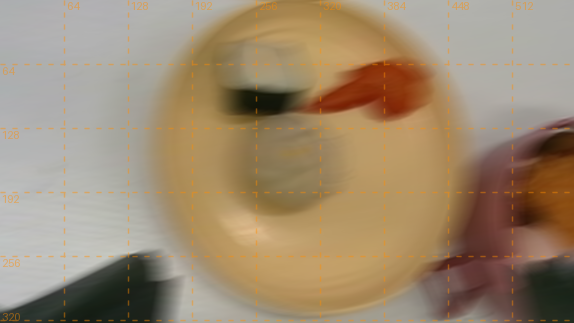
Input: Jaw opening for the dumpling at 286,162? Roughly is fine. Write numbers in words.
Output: Six centimetres.
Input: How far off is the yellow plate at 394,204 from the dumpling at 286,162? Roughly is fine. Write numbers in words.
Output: Nine centimetres.
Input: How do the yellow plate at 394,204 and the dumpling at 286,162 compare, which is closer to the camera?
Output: The dumpling.
